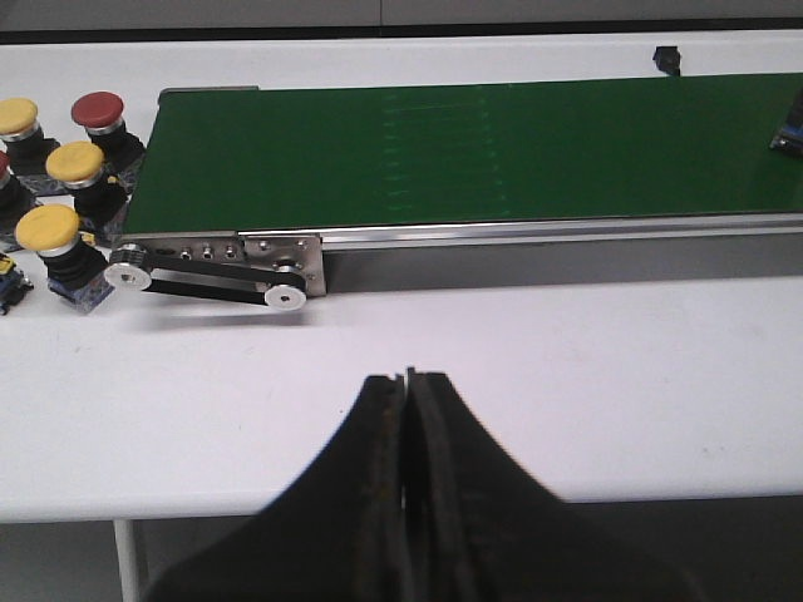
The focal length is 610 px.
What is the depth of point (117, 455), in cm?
38.0
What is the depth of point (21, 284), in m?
0.447
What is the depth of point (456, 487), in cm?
7.8
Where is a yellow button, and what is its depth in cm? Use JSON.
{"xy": [45, 228], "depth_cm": 39.6}
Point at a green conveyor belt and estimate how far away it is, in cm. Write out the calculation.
Position in the image: (244, 159)
Edge pixels: (145, 163), (767, 143)
Apparent size = √((767 - 145)² + (163 - 143)²) = 622 px
Physical size ≈ 44.6 cm
Depth = focal length · physical size / apparent size = 610 · 44.6 / 622 = 43.7 cm
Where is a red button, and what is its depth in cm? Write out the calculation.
Position in the image: (95, 109)
Edge pixels: (72, 110), (122, 110)
Apparent size = 122 - 72 = 50 px
Physical size ≈ 3.7 cm
Depth = focal length · physical size / apparent size = 610 · 3.7 / 50 = 45.1 cm
